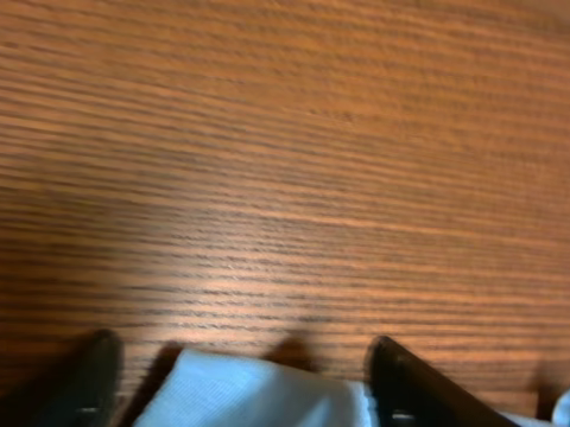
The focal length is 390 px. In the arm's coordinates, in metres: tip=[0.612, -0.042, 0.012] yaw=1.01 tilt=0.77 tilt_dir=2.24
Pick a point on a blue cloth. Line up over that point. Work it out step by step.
Blue cloth: at (223, 390)
Where the gripper would land: (225, 346)
Error right in the image ~ -0.001 m
Error up in the image ~ -0.011 m
Image right, in the arm's axes = (cos(yaw), sin(yaw)) = (cos(1.01), sin(1.01)) = (0.532, 0.847)
Image up, in the arm's axes = (-sin(yaw), cos(yaw)) = (-0.847, 0.532)
Move = error right * image right + error up * image up = -0.001 * (0.532, 0.847) + (-0.011) * (-0.847, 0.532) = (0.009, -0.007) m
New position = tip + move = (0.612, -0.042) + (0.009, -0.007) = (0.621, -0.049) m
Distance to move = sqrt(0.009**2 + (-0.007)**2) = 0.011 m
Lined up before moving (within 0.02 m)? 0.011 < 0.02, so yes
